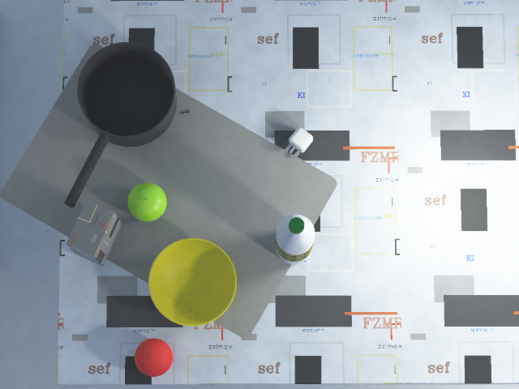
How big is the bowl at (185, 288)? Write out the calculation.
True size ≈ 17.8 cm
Endpoints: (161, 313), (223, 251)
Apparent size = √((223 − 161)² + (313 − 251)²) = 88 px
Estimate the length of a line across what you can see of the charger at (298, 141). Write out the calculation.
True size ≈ 5.4 cm
Endpoints: (290, 152), (306, 132)
Apparent size = √((306 − 290)² + (152 − 132)²) = 26 px
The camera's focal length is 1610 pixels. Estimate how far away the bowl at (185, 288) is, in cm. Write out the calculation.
Depth = focal length × true size / apparent size = 1610 × 17.8 / 88 = 325.7 cm
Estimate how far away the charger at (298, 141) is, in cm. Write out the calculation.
Depth = focal length × true size / apparent size = 1610 × 5.4 / 26 = 334.4 cm
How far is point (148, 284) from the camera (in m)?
3.258
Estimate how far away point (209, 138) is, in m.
3.371
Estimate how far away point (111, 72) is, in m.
3.391
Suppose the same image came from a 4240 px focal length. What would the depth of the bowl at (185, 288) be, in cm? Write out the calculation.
Depth = focal length × true size / apparent size = 4240 × 17.8 / 88 = 857.6 cm
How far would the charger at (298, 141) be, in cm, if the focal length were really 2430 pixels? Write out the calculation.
Depth = focal length × true size / apparent size = 2430 × 5.4 / 26 = 504.7 cm
